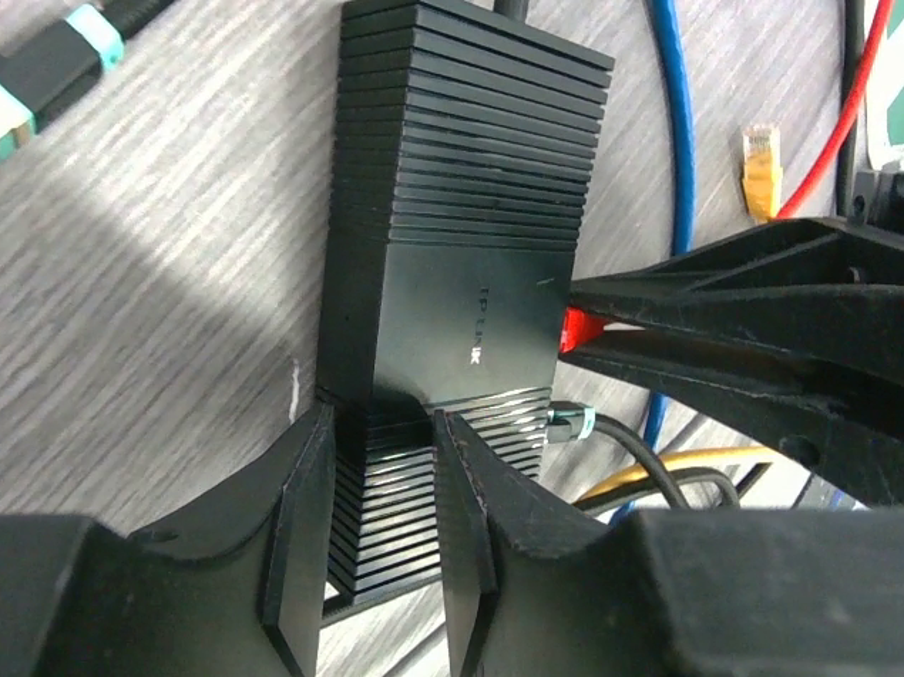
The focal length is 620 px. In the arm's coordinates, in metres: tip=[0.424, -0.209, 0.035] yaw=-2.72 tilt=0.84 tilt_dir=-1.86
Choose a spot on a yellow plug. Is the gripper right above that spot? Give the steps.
Yellow plug: at (760, 135)
Going straight down, the gripper lands at: (381, 417)
Offset right in the picture ≈ 0.203 m
Offset up in the picture ≈ 0.073 m
Picture right, in the arm's axes = (cos(yaw), sin(yaw)) = (cos(-2.72), sin(-2.72)) = (-0.912, -0.409)
Picture up, in the arm's axes = (-sin(yaw), cos(yaw)) = (0.409, -0.912)
Move = offset right · picture right + offset up · picture up = 0.203 · (-0.912, -0.409) + 0.073 · (0.409, -0.912) = (-0.155, -0.150) m
Target = tip + move = (0.424, -0.209) + (-0.155, -0.150) = (0.269, -0.359) m
Distance to move = √((-0.155)² + (-0.150)²) = 0.216 m
Lined up (within 0.02 m)? 0.216 ≥ 0.02, so no
